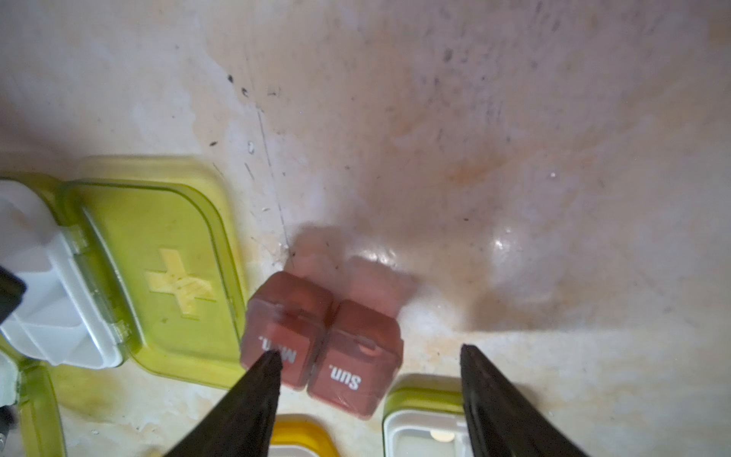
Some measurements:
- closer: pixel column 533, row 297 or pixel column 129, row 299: pixel column 533, row 297
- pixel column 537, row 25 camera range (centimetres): 6.8
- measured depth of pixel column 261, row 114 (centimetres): 8.8
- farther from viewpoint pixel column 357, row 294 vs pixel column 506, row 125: pixel column 357, row 294
